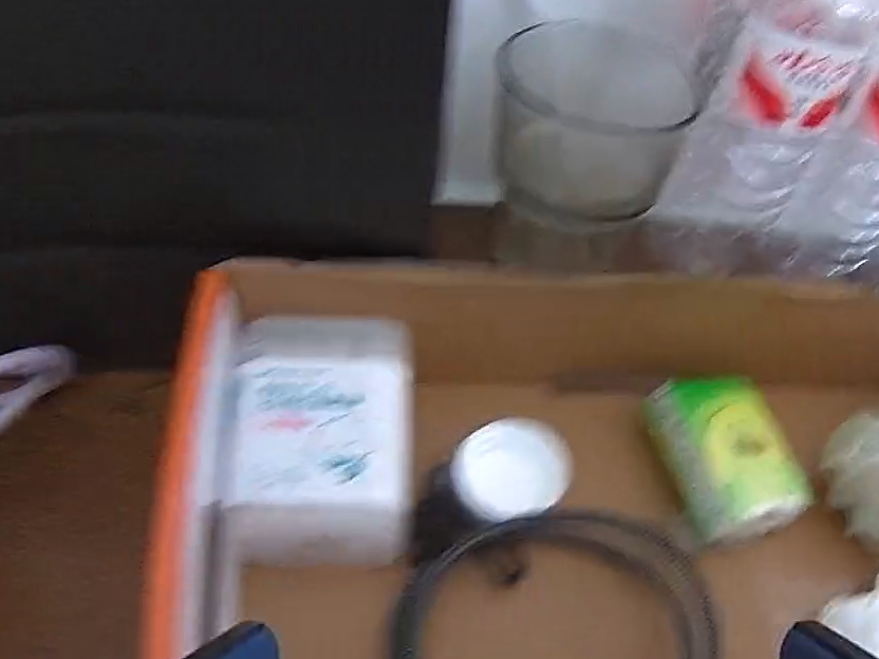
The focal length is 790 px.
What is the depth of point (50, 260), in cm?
26.5
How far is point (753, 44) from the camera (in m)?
0.278
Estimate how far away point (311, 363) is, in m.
0.278
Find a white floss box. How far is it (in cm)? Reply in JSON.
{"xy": [321, 440], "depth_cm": 26.5}
